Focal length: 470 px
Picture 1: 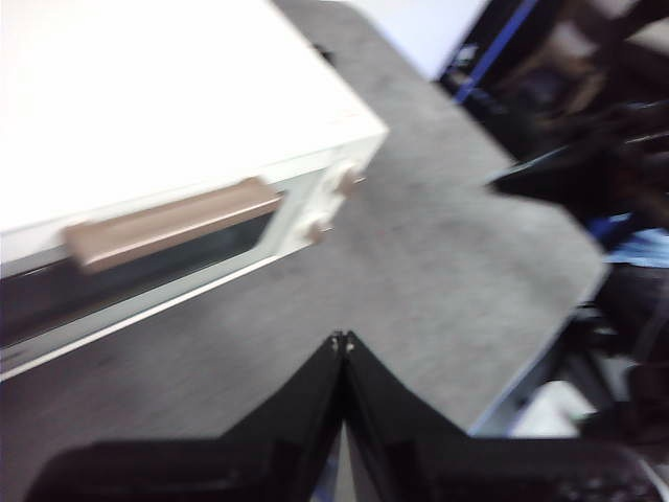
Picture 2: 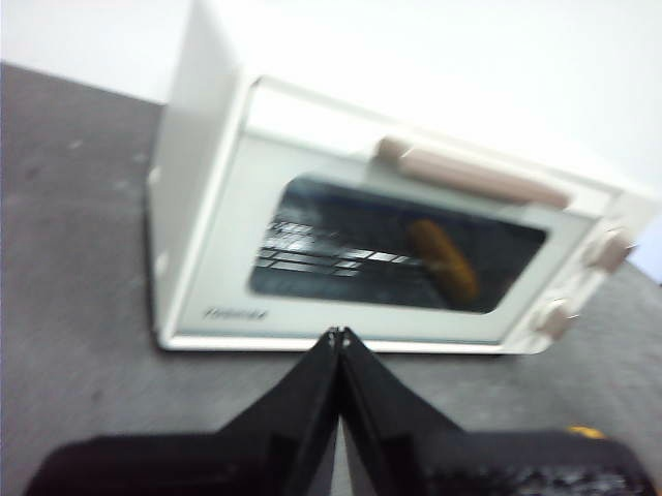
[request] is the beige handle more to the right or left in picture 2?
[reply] right
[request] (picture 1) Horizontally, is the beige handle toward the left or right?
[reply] left
